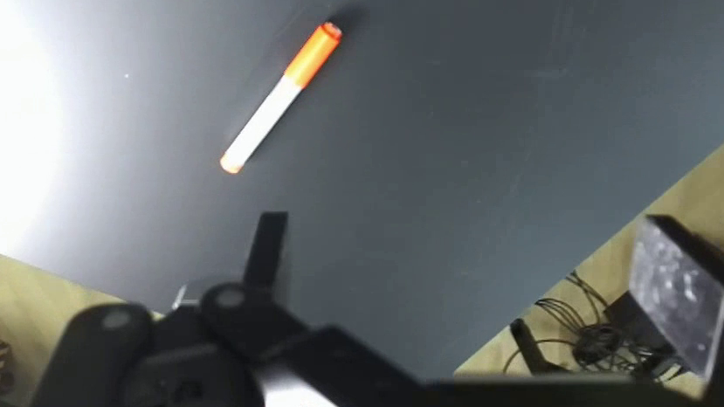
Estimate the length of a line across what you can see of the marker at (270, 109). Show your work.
True size: about 14.1 cm
Edge pixels: (224, 170), (335, 25)
Apparent size = sqrt((335 - 224)^2 + (170 - 25)^2) = 183 px
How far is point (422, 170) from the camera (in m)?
0.550
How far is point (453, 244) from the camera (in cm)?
60.8
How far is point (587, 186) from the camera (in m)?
0.595
